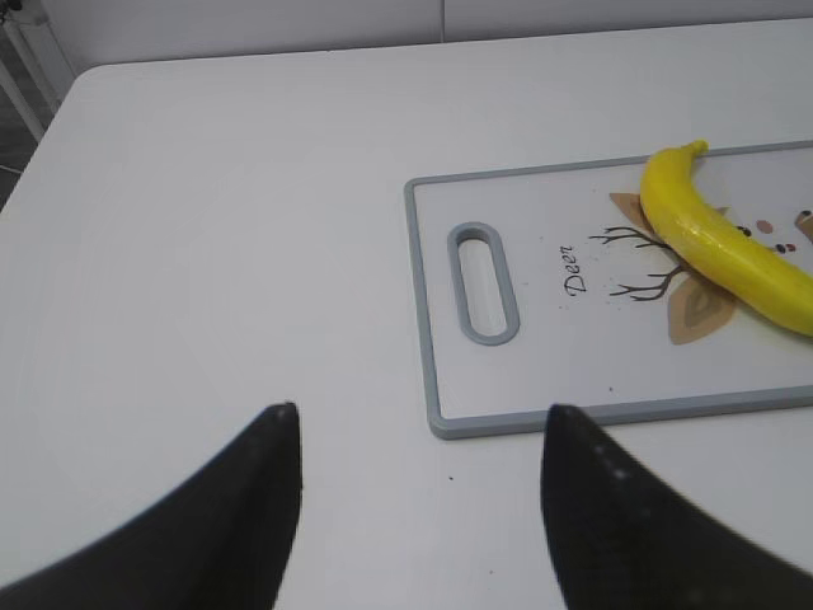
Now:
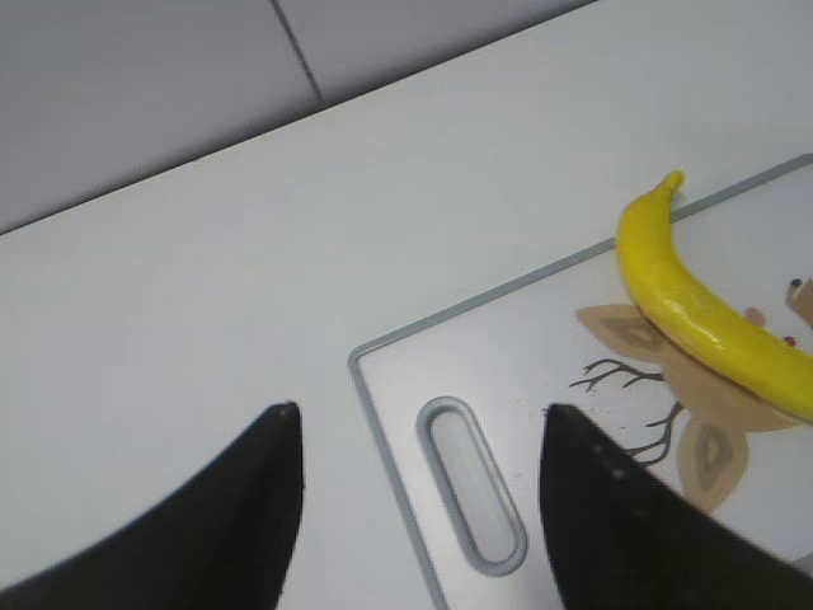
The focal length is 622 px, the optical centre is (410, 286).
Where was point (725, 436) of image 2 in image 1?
[717, 296]
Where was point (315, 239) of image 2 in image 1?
[404, 113]
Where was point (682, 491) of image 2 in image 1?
[668, 324]
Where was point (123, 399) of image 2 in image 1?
[210, 174]
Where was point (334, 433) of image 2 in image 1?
[376, 230]
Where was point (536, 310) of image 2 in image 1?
[575, 187]
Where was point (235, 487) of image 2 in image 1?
on the gripper
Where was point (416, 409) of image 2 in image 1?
[451, 226]
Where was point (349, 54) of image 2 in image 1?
[475, 1]
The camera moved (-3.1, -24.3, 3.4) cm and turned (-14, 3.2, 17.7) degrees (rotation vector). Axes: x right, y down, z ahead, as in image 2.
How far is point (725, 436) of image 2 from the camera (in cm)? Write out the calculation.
Same point in image 1: (717, 296)
Lens distortion: small
With the camera's turn undone = (717, 296) rotated by (14, -3.2, -17.7) degrees = (653, 54)
Shift in y = 54 - 436 = -382 px
Pixels from centre = 54 - 286 = -232 px
Depth = (focal length * move down - pixels from centre * move ahead) / shift = (622 * (-24.3) - (-232) * 3.4) / (-382) = (-15114.6 - (-788.8)) / (-382) = -14325.8 / (-382) = 37.5 cm
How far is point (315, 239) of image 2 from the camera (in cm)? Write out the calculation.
Same point in image 1: (404, 113)
Lens distortion: small
With the camera's turn undone = (404, 113) rotated by (14, -3.2, -17.7) degrees = (284, -48)
Shift in y = -48 - 239 = -287 px
Pixels from centre = -48 - 286 = -334 px
Depth = (focal length * move down - pixels from centre * move ahead) / shift = (622 * (-24.3) - (-334) * 3.4) / (-287) = (-15114.6 - (-1135.6)) / (-287) = -13979 / (-287) = 48.7 cm
